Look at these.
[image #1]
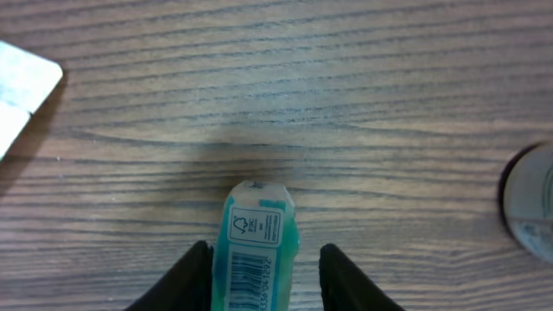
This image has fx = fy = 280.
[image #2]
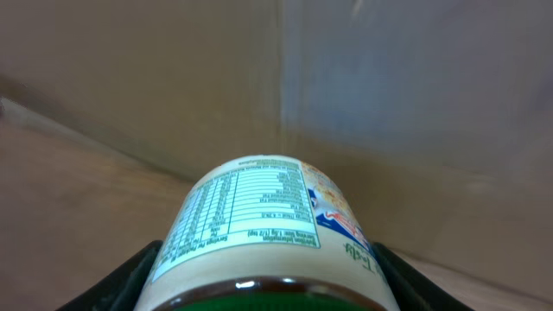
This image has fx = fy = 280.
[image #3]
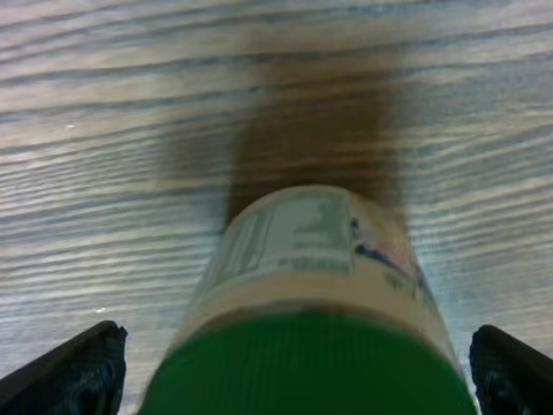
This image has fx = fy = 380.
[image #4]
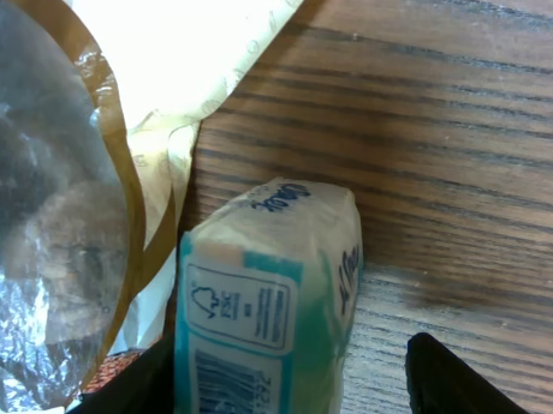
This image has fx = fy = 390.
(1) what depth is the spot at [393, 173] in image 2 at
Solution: 20.5 cm
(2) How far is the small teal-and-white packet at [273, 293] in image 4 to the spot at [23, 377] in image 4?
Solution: 6.8 cm
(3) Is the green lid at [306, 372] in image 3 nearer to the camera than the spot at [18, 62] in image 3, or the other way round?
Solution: The green lid at [306, 372] in image 3
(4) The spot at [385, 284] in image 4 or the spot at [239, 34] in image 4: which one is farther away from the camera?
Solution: The spot at [385, 284] in image 4
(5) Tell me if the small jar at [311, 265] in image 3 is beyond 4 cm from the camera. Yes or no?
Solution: Yes
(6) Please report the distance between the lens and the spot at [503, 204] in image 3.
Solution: 11.4 cm
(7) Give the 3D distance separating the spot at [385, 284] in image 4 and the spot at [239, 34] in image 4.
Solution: 7.4 cm
